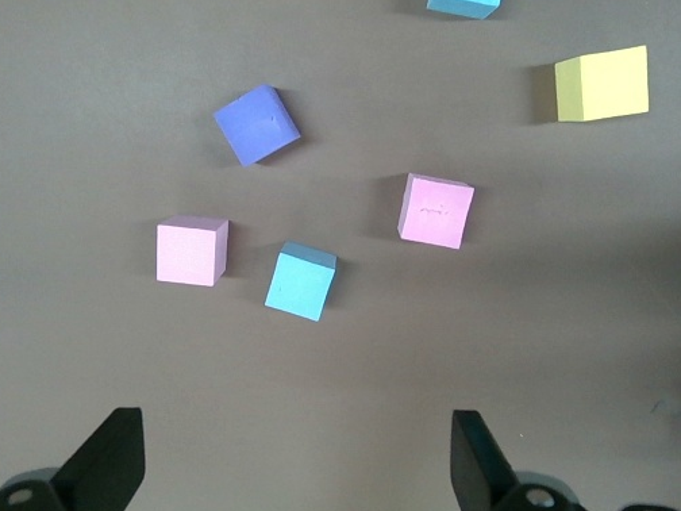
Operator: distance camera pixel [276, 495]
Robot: It's about 0.677m away.
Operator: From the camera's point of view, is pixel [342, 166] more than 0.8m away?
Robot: no
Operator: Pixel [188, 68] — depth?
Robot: About 0.550m from the camera.
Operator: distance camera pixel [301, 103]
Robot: 0.558m or so.
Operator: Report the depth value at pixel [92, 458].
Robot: Pixel [92, 458] sits about 0.121m away.
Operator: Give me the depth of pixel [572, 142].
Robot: I'd say 0.563m.
